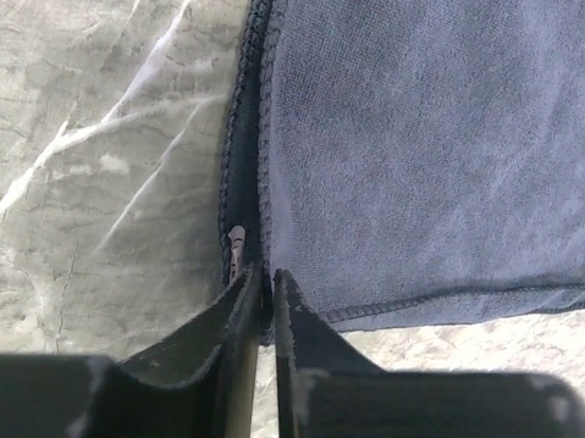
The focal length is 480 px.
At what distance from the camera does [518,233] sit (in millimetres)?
247

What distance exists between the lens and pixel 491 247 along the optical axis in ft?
0.794

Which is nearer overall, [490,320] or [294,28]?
[294,28]

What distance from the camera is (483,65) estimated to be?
0.186 m

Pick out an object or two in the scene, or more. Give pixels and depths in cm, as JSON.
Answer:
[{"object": "towel", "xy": [458, 109], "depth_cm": 19.1}]

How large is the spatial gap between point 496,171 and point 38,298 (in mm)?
192

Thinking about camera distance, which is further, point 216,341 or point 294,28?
point 294,28

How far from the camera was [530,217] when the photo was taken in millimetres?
246

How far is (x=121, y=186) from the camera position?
149mm

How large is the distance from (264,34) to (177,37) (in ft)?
0.087

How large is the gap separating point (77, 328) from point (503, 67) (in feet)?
0.618

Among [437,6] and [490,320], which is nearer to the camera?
[437,6]

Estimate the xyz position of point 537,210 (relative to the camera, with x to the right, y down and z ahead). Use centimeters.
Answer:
(12.6, -0.4, 24.6)

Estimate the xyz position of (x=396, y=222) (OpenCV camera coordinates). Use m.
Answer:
(0.044, 0.002, 0.202)

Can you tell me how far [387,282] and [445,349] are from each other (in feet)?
0.284

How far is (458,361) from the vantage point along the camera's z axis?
0.288 m

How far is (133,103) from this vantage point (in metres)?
0.140

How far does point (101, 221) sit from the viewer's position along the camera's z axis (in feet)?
0.493
